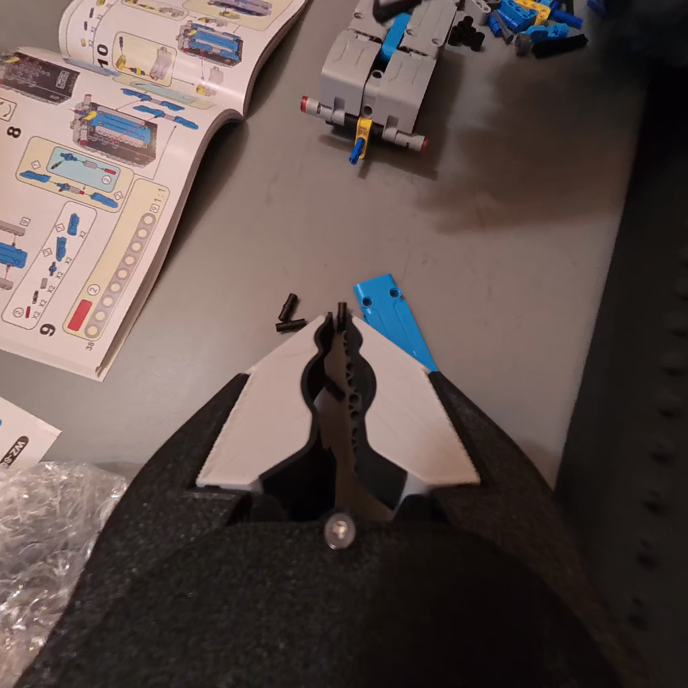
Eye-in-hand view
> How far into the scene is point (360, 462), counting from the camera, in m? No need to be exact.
0.08 m
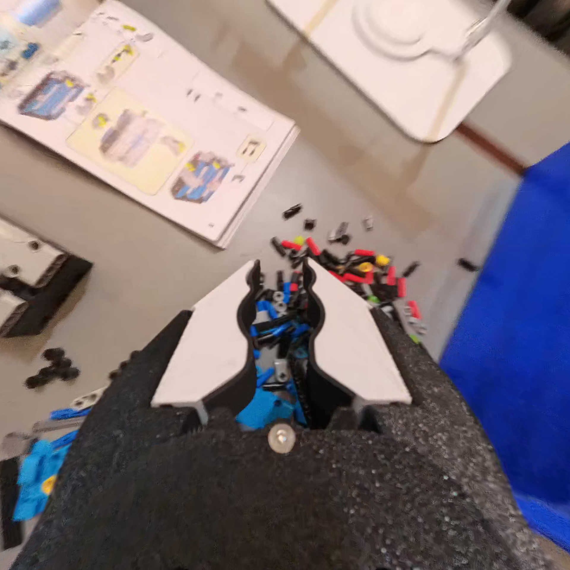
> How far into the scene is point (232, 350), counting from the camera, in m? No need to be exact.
0.08 m
